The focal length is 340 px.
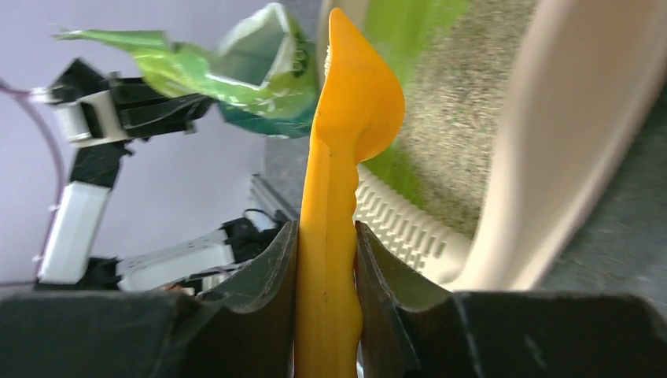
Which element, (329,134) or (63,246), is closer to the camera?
(329,134)

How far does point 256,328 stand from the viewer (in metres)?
0.056

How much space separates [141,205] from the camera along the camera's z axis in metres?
0.875

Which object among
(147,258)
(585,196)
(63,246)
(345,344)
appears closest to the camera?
(345,344)

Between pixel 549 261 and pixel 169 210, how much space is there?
91.2 centimetres

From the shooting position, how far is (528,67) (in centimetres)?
16.8

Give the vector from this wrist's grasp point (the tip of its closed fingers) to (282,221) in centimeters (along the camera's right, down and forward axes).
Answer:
(-11.3, 5.7, 64.3)

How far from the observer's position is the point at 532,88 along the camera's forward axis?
0.169 meters

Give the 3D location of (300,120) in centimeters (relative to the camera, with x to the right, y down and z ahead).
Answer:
(-3.6, -8.0, 39.2)

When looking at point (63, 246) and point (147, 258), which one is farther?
point (147, 258)

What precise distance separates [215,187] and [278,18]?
731mm

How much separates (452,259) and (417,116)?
0.187m

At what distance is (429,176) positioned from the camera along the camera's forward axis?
0.389m

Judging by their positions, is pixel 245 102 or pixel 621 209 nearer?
pixel 621 209

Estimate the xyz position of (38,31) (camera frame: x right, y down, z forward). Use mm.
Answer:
(-575, -311, 660)

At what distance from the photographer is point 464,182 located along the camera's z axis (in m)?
0.338

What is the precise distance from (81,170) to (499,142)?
521 mm

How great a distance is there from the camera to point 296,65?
319 millimetres

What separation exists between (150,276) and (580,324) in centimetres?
68.1

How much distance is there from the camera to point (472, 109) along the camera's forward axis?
324 mm

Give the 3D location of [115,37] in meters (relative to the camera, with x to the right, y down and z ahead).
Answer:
(-0.186, -0.130, 0.287)

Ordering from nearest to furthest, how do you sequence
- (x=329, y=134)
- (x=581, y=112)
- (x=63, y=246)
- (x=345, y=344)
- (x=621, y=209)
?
(x=345, y=344)
(x=329, y=134)
(x=581, y=112)
(x=621, y=209)
(x=63, y=246)

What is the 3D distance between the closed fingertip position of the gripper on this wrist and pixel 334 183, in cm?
2.6

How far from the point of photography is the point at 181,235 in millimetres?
961

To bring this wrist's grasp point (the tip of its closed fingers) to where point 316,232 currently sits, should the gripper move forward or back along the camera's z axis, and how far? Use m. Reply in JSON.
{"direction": "back", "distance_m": 0.030}

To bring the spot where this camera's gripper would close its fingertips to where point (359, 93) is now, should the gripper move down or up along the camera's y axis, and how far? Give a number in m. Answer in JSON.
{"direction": "up", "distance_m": 0.063}

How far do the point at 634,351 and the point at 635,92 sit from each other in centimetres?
20.5
